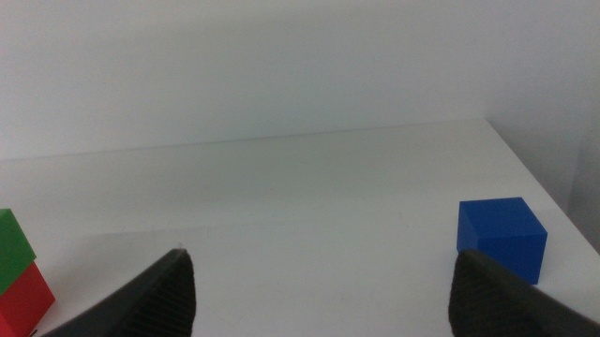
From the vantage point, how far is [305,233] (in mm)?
430

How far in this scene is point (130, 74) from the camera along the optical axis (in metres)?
0.62

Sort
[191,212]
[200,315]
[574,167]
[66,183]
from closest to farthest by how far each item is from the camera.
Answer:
1. [200,315]
2. [191,212]
3. [66,183]
4. [574,167]

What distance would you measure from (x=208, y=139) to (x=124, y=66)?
0.518 ft

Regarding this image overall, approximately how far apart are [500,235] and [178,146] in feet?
1.59

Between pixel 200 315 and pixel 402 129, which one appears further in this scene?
pixel 402 129

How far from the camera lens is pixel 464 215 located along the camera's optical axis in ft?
1.10

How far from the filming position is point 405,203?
1.511ft

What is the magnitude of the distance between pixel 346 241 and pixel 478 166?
0.21 m

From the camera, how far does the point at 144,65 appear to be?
0.62 meters

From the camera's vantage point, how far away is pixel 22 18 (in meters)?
0.59

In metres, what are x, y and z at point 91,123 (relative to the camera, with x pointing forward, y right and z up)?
(0.662, -0.324, 0.069)

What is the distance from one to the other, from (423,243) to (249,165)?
0.27 meters

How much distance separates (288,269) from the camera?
38.6 centimetres

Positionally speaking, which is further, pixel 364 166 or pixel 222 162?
pixel 222 162

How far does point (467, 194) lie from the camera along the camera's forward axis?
46.6 centimetres

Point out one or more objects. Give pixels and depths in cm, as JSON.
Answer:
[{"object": "blue cube", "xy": [502, 237], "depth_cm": 30.6}]

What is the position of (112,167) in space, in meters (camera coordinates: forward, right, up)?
(0.611, -0.270, 0.001)
